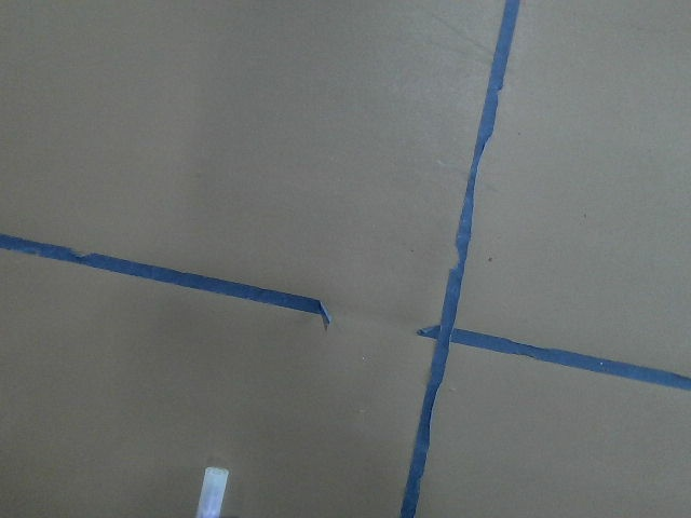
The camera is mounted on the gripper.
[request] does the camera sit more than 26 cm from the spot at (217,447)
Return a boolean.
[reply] true
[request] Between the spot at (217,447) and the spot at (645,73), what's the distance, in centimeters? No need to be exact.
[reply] 41
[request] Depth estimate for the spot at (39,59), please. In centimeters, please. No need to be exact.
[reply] 36
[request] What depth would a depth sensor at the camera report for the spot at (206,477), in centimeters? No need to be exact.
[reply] 35
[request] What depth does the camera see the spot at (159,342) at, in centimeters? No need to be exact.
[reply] 35
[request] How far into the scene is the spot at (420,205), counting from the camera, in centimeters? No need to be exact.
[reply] 36
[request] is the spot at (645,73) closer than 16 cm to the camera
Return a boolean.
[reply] false
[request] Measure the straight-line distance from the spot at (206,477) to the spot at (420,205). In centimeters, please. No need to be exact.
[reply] 24
